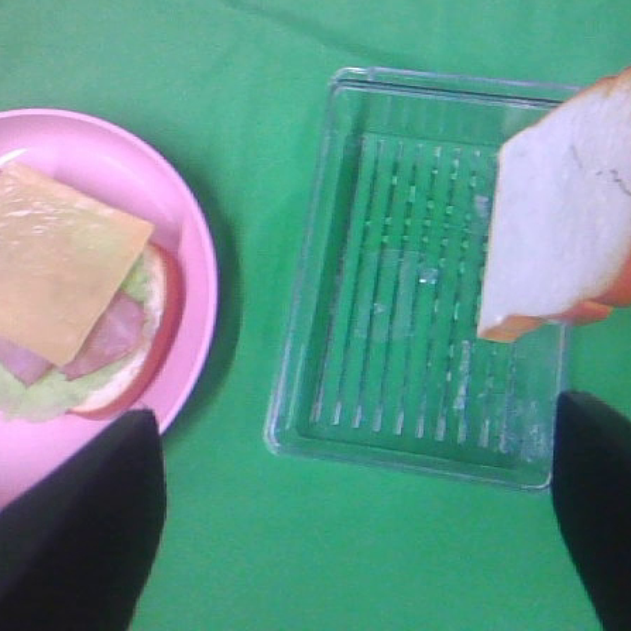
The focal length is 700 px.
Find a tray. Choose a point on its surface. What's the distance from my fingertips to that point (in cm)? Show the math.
Where the fingertips would meet: pixel (348, 450), depth ~ 12.0 cm
Tray: pixel (390, 383), depth ~ 37.7 cm
Forward = object depth - fingertip depth = 37.7 - 12.0 = 25.7 cm
Right of the fingertips ~ 2.3 cm
Down from the fingertips ~ 3.1 cm
Straight-line distance = sqrt(forward**2 + right**2 + down**2) = sqrt(25.7**2 + 2.3**2 + 3.1**2) = 26.0 cm
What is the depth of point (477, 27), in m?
0.429
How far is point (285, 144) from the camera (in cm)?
41.5
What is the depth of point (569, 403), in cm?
11.3
